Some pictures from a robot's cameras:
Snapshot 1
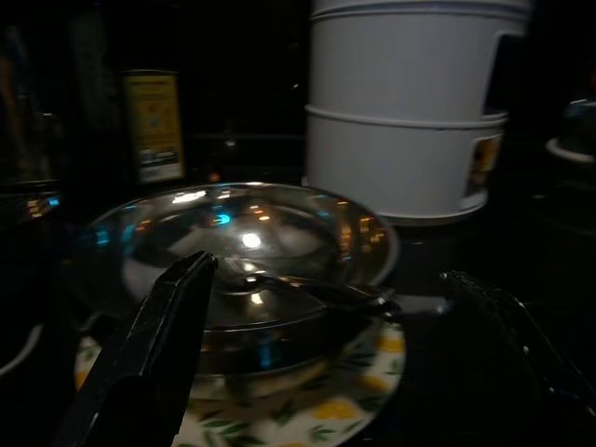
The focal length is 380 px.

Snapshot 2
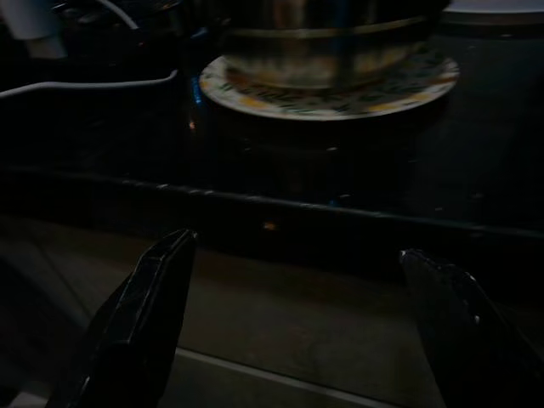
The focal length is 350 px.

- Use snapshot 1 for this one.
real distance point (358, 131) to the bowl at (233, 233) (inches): 8.3
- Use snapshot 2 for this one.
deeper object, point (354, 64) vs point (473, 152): point (354, 64)
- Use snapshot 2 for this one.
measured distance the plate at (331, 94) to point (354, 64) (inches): 1.2
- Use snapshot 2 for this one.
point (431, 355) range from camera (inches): 3.4
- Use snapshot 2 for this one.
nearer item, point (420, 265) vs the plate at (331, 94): point (420, 265)
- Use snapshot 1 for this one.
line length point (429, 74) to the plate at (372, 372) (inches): 10.8
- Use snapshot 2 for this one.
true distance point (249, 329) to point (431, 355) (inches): 8.5
